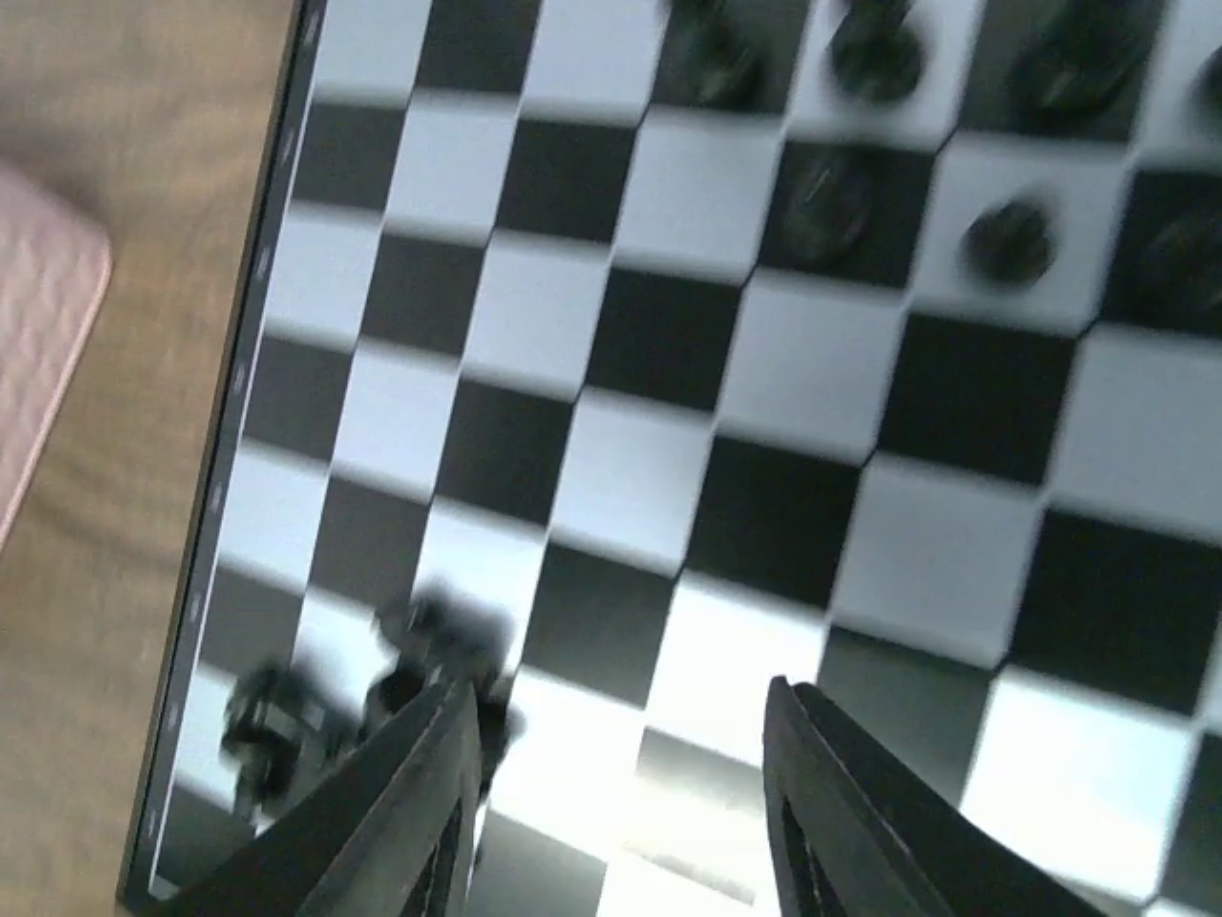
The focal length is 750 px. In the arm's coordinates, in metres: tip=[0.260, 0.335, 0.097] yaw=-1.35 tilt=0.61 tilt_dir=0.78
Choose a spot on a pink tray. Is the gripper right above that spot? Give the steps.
Pink tray: at (52, 253)
Where the gripper would land: (725, 643)
Offset right in the image ≈ -0.205 m
Offset up in the image ≈ 0.105 m
Image right, in the arm's axes = (cos(yaw), sin(yaw)) = (cos(-1.35), sin(-1.35)) = (0.219, -0.976)
Image up, in the arm's axes = (-sin(yaw), cos(yaw)) = (0.976, 0.219)
Move = offset right × image right + offset up × image up = -0.205 × (0.219, -0.976) + 0.105 × (0.976, 0.219) = (0.058, 0.223) m
New position = tip + move = (0.260, 0.335) + (0.058, 0.223) = (0.318, 0.558) m
Length of the move = √(0.058² + 0.223²) = 0.230 m
Lined up (within 0.02 m)? 0.230 ≥ 0.02, so no
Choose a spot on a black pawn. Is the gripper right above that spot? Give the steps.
Black pawn: at (1007, 243)
Where the gripper would land: (725, 643)
Offset right in the image ≈ 0.053 m
Offset up in the image ≈ 0.074 m
Image right, in the arm's axes = (cos(yaw), sin(yaw)) = (cos(-1.35), sin(-1.35)) = (0.219, -0.976)
Image up, in the arm's axes = (-sin(yaw), cos(yaw)) = (0.976, 0.219)
Move = offset right × image right + offset up × image up = 0.053 × (0.219, -0.976) + 0.074 × (0.976, 0.219) = (0.084, -0.036) m
New position = tip + move = (0.260, 0.335) + (0.084, -0.036) = (0.344, 0.299) m
Length of the move = √(0.084² + (-0.036)²) = 0.091 m
Lined up (within 0.02 m)? 0.091 ≥ 0.02, so no
